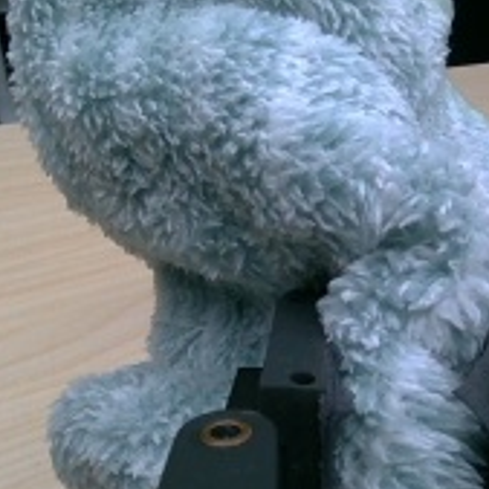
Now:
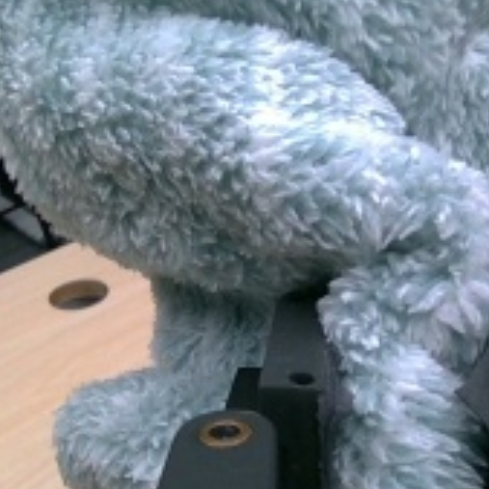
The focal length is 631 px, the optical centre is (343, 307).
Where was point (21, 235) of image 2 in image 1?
hidden
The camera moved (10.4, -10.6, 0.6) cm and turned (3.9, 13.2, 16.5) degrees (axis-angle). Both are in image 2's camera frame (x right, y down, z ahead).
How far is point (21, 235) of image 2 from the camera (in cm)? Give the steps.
Same point in image 1: hidden, so can't triangulate
Estimated depth ≈ 184.9 cm
